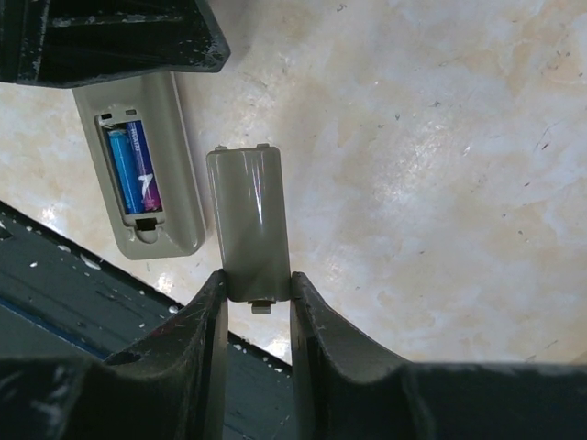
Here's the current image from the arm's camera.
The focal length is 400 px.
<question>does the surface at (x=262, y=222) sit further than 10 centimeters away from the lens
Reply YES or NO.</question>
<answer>YES.</answer>
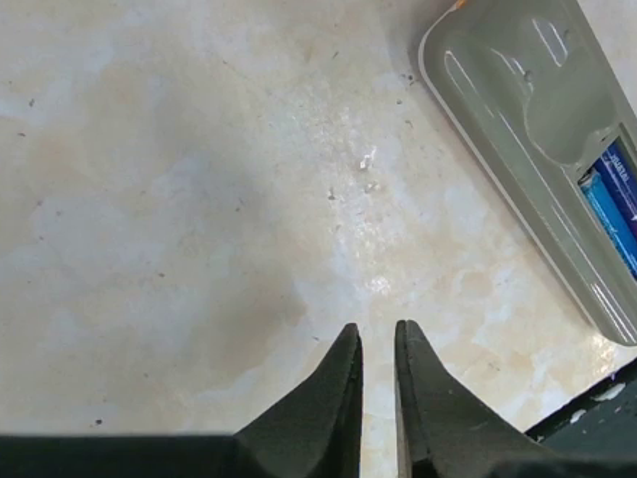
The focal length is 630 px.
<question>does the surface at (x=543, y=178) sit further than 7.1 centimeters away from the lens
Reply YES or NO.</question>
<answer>YES.</answer>
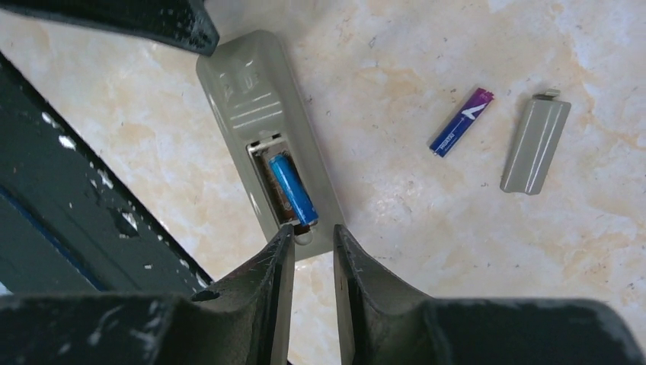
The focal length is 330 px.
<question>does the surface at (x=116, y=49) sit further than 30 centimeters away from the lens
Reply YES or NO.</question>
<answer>NO.</answer>
